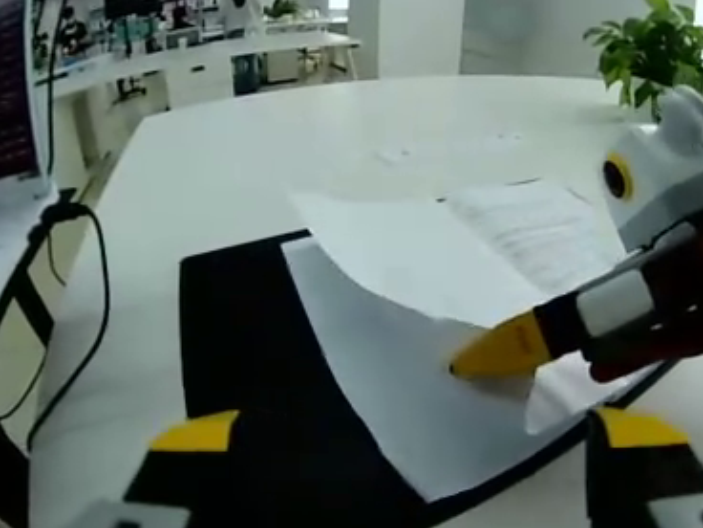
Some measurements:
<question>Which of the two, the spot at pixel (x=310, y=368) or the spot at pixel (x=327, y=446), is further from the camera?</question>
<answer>The spot at pixel (x=310, y=368), by depth.</answer>
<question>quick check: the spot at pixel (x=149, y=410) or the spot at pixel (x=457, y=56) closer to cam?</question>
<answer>The spot at pixel (x=149, y=410).</answer>
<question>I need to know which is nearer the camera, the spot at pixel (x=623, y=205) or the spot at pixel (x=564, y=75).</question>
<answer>The spot at pixel (x=623, y=205) is closest.</answer>
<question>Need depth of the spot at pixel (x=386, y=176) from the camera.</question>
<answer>Looks like 53.5 centimetres.</answer>
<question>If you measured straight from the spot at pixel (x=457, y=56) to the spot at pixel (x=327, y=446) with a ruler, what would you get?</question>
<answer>They're about 322.7 centimetres apart.</answer>
